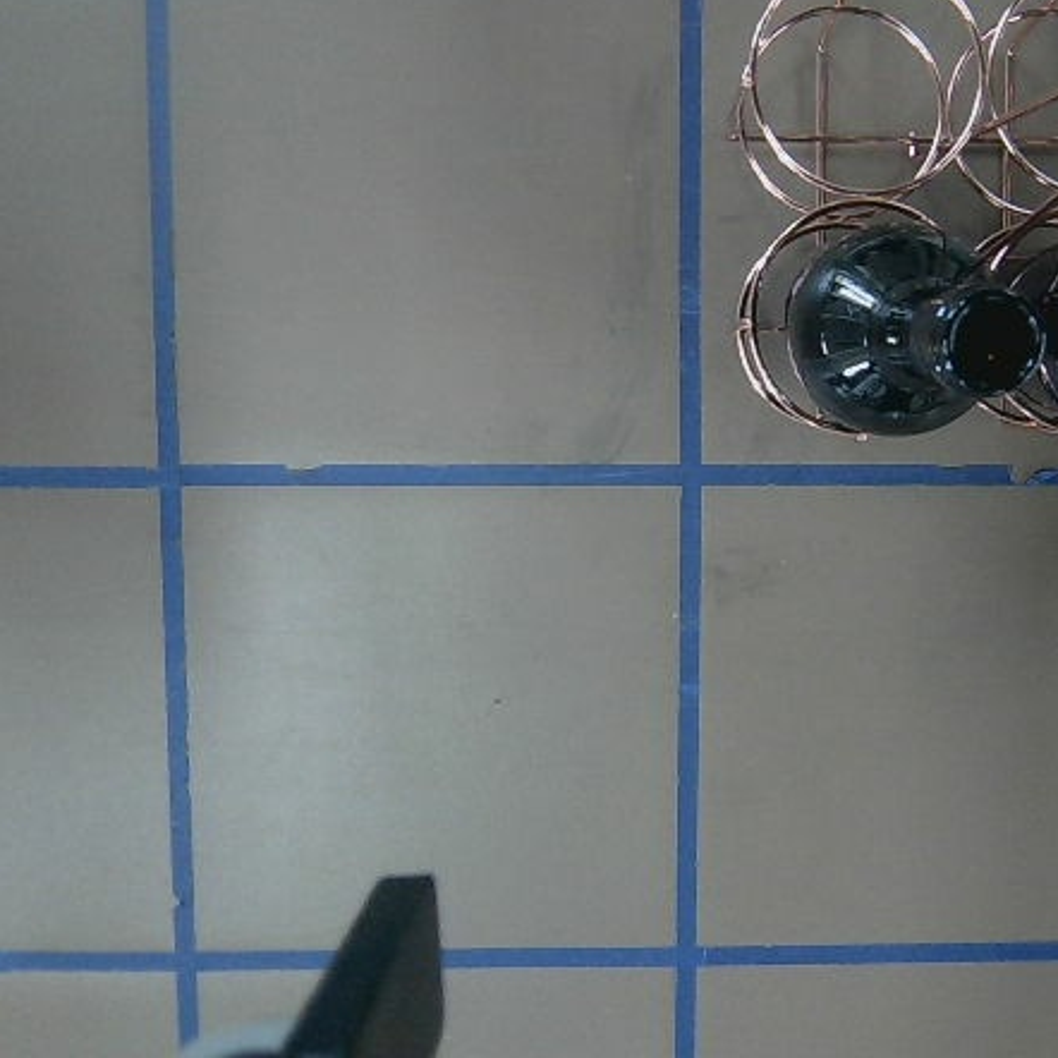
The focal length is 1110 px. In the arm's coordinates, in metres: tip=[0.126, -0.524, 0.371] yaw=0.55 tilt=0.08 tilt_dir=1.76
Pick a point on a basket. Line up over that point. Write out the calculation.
Basket: pixel (853, 65)
Going straight down, the gripper lands at: (692, 579)
Offset right in the picture ~ 0.079 m
Offset up in the picture ~ 0.238 m
Picture right, in the arm's axes = (cos(yaw), sin(yaw)) = (cos(0.55), sin(0.55)) = (0.853, 0.523)
Picture up, in the arm's axes = (-sin(yaw), cos(yaw)) = (-0.523, 0.853)
Move = offset right * picture right + offset up * picture up = 0.079 * (0.853, 0.523) + 0.238 * (-0.523, 0.853) = (-0.057, 0.244) m
Target = tip + move = (0.126, -0.524) + (-0.057, 0.244) = (0.069, -0.280) m
Distance to move = sqrt((-0.057)**2 + 0.244**2) = 0.251 m
Lined up already (within 0.02 m)? 0.251 >= 0.02, so no
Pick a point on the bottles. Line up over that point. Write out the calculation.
Bottles: pixel (913, 333)
Going straight down, the gripper lands at: (692, 579)
Offset right in the picture ~ 0.057 m
Offset up in the picture ~ 0.094 m
Picture right, in the arm's axes = (cos(yaw), sin(yaw)) = (cos(0.55), sin(0.55)) = (0.853, 0.523)
Picture up, in the arm's axes = (-sin(yaw), cos(yaw)) = (-0.523, 0.853)
Move = offset right * picture right + offset up * picture up = 0.057 * (0.853, 0.523) + 0.094 * (-0.523, 0.853) = (-0.001, 0.110) m
Target = tip + move = (0.126, -0.524) + (-0.001, 0.110) = (0.125, -0.414) m
Distance to move = sqrt((-0.001)**2 + 0.110**2) = 0.110 m
Lined up already (within 0.02 m)? 0.110 >= 0.02, so no
